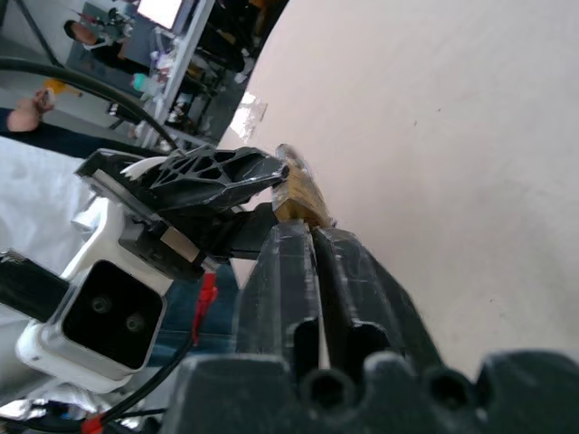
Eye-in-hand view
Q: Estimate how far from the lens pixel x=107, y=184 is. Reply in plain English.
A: The photo places pixel x=107, y=184 at a depth of 15.1 cm.
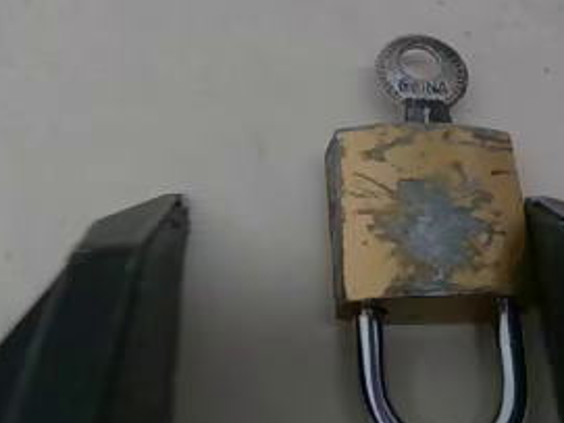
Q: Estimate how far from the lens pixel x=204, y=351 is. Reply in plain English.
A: The photo places pixel x=204, y=351 at a depth of 9.3 cm.
